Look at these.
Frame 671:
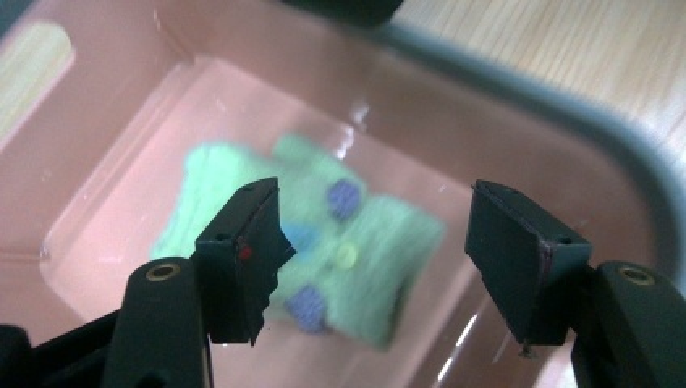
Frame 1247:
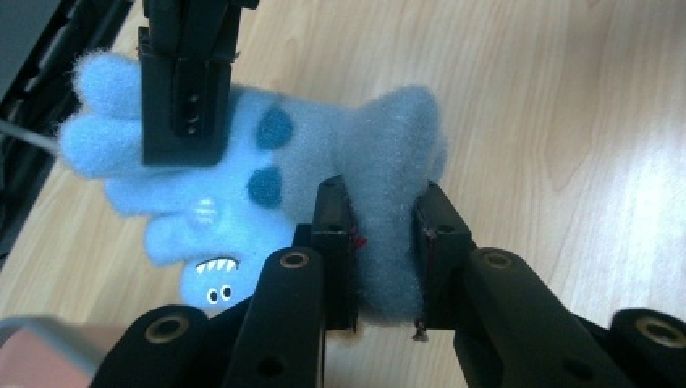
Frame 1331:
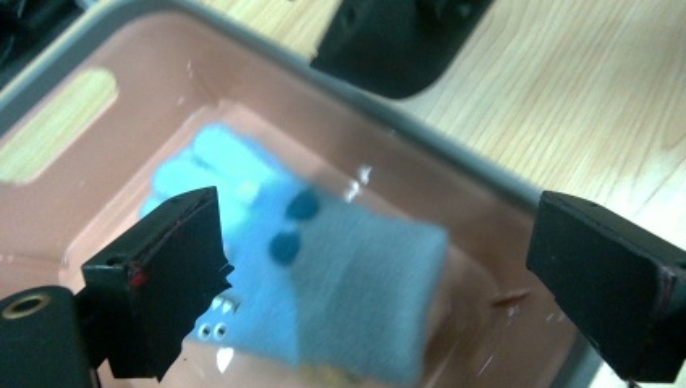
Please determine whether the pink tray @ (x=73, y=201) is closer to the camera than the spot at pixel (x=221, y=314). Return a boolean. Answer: False
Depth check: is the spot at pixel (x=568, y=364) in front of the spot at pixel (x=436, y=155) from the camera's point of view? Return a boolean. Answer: True
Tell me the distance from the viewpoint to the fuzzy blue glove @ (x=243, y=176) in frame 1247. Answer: It's 10.3 cm away.
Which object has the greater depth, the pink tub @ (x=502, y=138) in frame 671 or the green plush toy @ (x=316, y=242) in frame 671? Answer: The green plush toy, it's more distant.
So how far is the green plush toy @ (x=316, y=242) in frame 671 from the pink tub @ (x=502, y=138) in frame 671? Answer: It comes to 8.1 cm.
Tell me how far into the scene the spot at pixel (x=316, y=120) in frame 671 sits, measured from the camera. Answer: Its depth is about 20.4 cm.
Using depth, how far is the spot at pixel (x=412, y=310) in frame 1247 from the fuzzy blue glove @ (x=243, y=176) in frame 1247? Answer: Close to 6.0 cm.
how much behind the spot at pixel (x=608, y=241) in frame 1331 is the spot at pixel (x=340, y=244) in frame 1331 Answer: The spot at pixel (x=340, y=244) in frame 1331 is 6.8 cm farther back.
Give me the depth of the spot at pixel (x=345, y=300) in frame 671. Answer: It's roughly 14.3 cm from the lens.
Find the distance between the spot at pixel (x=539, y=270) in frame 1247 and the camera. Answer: The spot at pixel (x=539, y=270) in frame 1247 sits about 19.2 cm away.
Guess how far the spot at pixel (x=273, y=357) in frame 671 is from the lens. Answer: Around 17.6 cm.
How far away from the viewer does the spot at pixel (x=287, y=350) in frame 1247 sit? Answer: Roughly 4.9 cm.
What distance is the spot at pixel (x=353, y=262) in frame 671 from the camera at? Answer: Roughly 14.4 cm from the viewpoint.
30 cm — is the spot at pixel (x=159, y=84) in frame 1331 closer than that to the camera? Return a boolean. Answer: True
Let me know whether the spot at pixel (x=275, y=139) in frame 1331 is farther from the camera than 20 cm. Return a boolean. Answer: True
